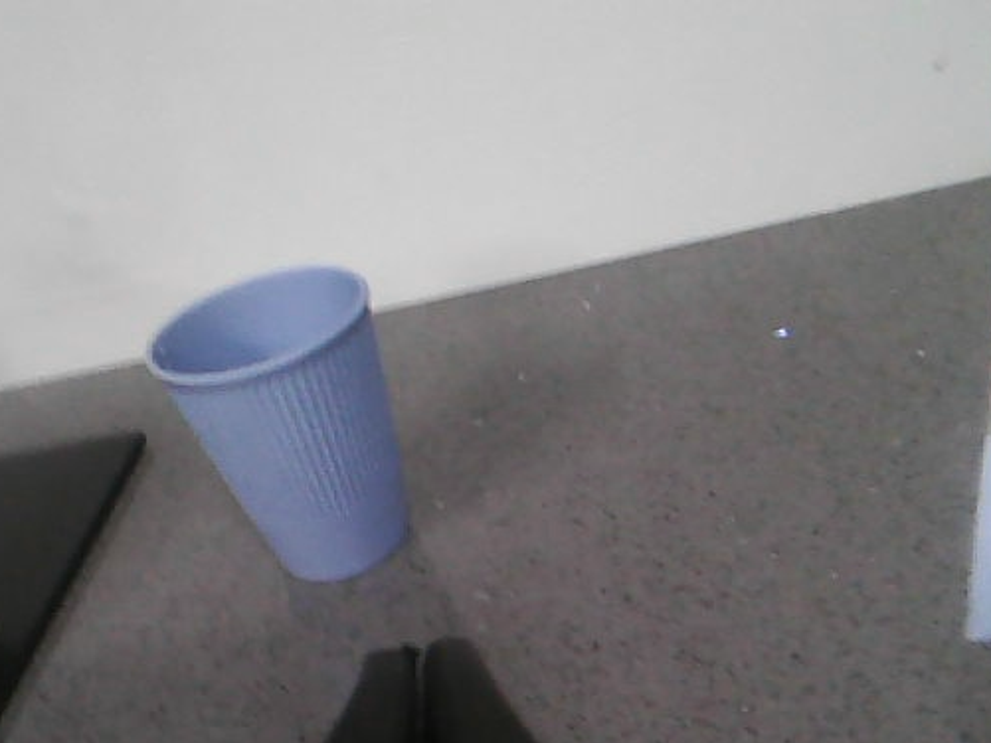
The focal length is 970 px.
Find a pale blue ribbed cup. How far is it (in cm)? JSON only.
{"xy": [271, 370], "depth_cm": 31.0}
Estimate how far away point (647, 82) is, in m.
0.503
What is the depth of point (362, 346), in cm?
33.3
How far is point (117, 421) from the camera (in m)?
0.546
